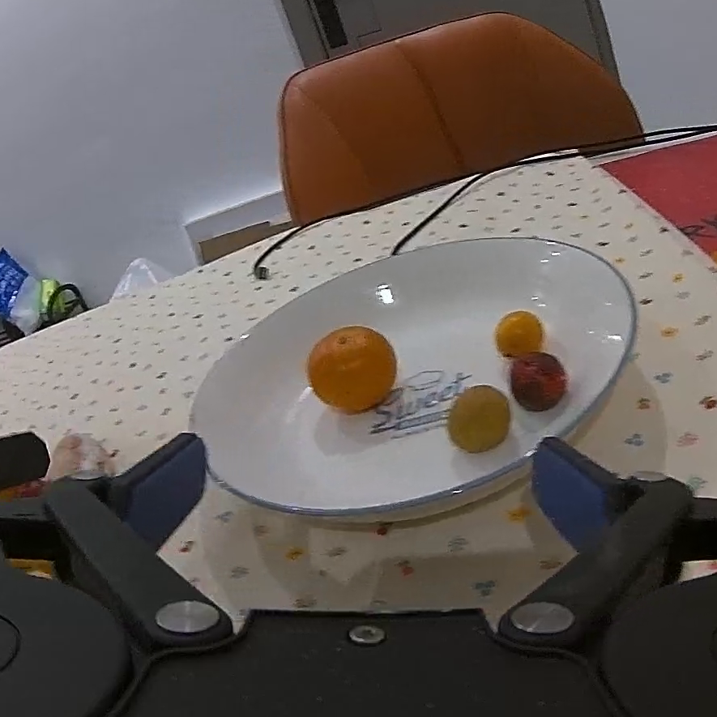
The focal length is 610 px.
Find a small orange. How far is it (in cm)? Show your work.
Location: (351, 369)
Opposite edges: (312, 389), (392, 349)
Size in pixels = sqrt((392 - 312)^2 + (389 - 349)^2) = 89 px
Actual size: about 4.3 cm
Distance = focal length * actual size / size in pixels = 610 * 4.3 / 89 = 29.5 cm
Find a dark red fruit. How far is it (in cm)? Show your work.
Location: (540, 383)
Opposite edges: (538, 352), (538, 411)
Size in pixels = 411 - 352 = 59 px
Actual size: about 2.4 cm
Distance = focal length * actual size / size in pixels = 610 * 2.4 / 59 = 24.8 cm
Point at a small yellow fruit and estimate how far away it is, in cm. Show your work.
Location: (481, 412)
Opposite edges: (479, 386), (479, 452)
Size in pixels = 452 - 386 = 66 px
Actual size: about 2.7 cm
Distance = focal length * actual size / size in pixels = 610 * 2.7 / 66 = 25.0 cm
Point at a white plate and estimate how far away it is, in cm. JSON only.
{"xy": [279, 449], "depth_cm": 27.4}
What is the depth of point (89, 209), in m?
1.821
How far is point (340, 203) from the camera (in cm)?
65.4
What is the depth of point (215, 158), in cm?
176.1
